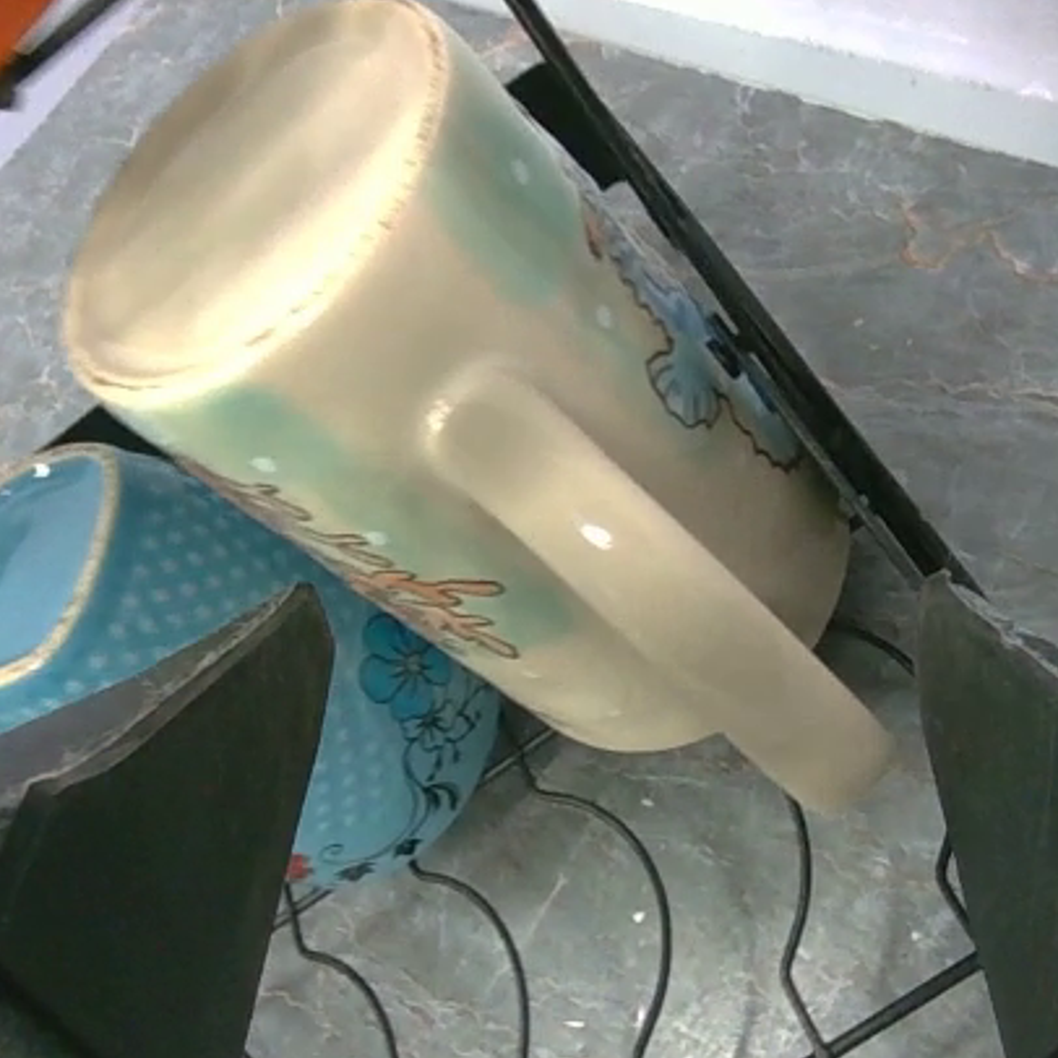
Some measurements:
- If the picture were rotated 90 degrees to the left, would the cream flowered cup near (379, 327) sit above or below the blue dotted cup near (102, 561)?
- Above
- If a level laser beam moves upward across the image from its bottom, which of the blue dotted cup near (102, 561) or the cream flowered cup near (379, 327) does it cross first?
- The blue dotted cup
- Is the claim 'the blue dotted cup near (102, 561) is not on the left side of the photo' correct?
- No
